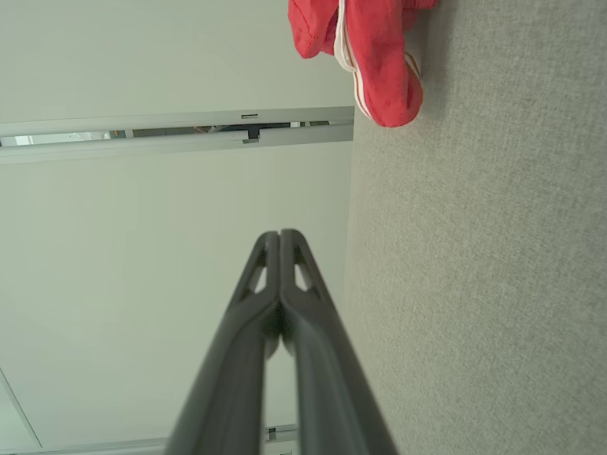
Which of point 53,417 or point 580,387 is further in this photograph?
point 53,417

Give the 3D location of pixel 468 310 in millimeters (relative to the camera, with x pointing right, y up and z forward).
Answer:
(98, -50, 245)

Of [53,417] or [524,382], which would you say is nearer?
[524,382]

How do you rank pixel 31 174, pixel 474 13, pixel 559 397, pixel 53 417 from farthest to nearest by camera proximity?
pixel 53 417 → pixel 31 174 → pixel 474 13 → pixel 559 397

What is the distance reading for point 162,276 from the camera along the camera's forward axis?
3.078 feet

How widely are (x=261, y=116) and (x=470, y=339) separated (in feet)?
2.171

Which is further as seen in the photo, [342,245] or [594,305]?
[342,245]

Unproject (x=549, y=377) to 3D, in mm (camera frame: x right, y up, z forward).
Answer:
(114, -70, 192)

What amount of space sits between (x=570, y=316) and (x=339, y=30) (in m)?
0.198

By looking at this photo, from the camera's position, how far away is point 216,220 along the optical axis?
35.33 inches

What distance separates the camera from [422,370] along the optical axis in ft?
1.012

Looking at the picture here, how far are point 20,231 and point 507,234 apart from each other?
95.2 cm

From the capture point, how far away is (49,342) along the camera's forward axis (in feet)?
3.172

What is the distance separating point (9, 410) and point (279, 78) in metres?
1.196

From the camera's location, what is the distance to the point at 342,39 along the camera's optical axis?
0.808 feet

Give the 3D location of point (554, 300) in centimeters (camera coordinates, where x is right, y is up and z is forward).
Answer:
(11.2, -3.2, 18.5)

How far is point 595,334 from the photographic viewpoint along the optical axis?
0.550 feet

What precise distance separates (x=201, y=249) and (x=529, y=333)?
807 millimetres

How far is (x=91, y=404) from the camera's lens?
3.597ft

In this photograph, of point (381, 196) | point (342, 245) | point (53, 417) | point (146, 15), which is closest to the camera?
point (381, 196)

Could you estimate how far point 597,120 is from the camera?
0.508 feet

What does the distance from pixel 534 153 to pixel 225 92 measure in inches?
27.03

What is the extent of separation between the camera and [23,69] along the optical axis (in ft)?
2.194
